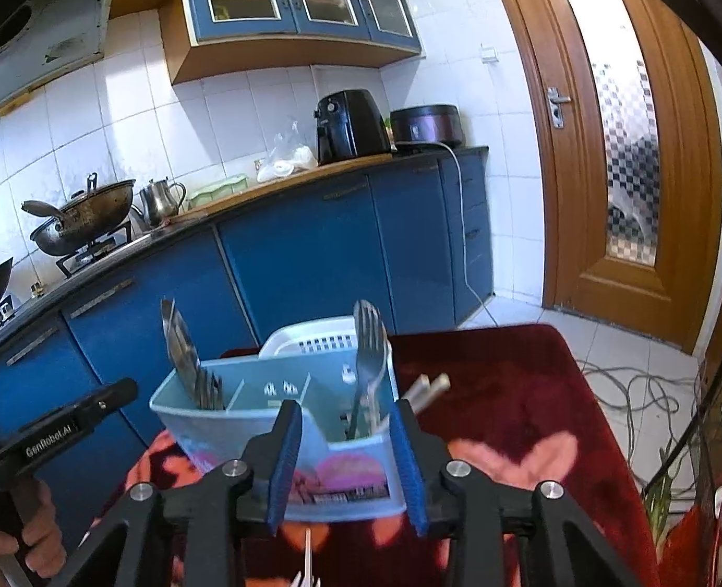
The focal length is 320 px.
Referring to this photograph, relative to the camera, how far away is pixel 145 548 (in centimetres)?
4.0

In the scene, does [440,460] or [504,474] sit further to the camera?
[504,474]

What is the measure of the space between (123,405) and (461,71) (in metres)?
1.650

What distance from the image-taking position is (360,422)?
0.717 ft

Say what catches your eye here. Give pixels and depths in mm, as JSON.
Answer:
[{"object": "single fork", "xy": [369, 347], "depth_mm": 211}]

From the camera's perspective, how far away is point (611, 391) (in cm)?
86.5

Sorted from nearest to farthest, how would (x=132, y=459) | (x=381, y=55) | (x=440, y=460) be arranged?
(x=440, y=460), (x=132, y=459), (x=381, y=55)

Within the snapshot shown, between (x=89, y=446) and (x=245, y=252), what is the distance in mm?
593

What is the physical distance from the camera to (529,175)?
122.6 cm

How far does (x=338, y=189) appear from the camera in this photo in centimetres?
83.0

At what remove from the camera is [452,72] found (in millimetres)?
1219

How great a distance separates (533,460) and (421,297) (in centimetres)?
95.8

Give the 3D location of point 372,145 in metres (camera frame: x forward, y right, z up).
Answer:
(1.091, 0.048, 0.548)

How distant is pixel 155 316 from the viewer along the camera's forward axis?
565 mm

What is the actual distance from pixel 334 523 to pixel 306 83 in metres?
1.535

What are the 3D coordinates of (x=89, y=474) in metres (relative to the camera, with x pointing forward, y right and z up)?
(0.452, -0.639, -0.406)

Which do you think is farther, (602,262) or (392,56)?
(392,56)

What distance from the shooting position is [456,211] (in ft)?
4.079
